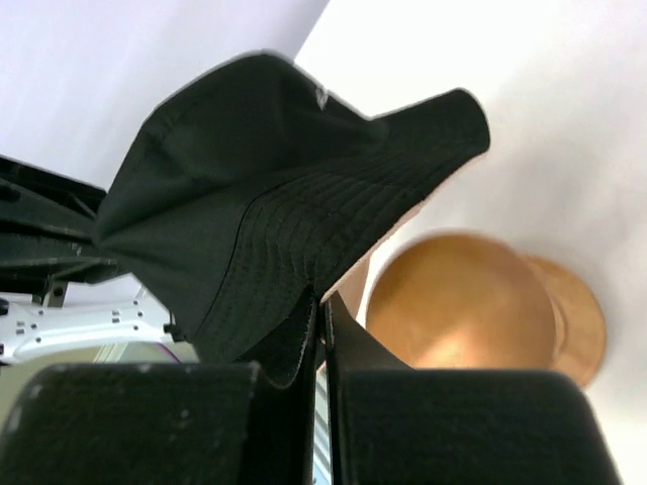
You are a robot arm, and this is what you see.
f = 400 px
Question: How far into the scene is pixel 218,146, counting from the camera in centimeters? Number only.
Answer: 18.1

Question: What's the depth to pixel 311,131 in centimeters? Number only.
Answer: 20.1

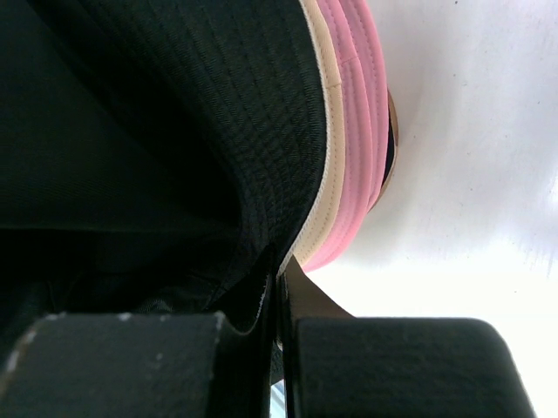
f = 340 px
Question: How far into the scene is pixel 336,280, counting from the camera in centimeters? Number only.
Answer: 31.9

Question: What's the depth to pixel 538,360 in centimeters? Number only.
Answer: 20.1

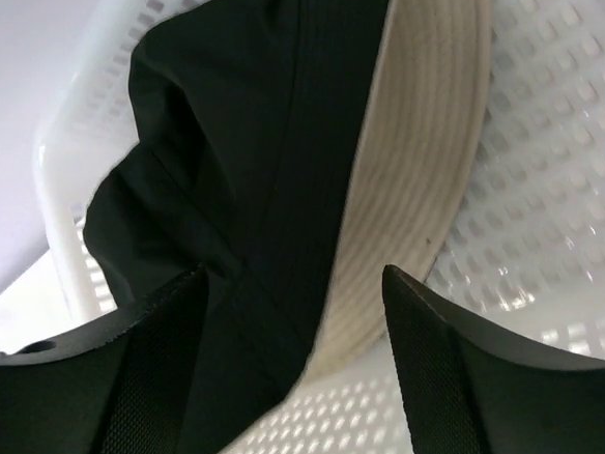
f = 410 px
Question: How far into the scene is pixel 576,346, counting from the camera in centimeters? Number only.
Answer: 19.4

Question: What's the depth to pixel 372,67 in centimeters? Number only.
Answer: 16.3

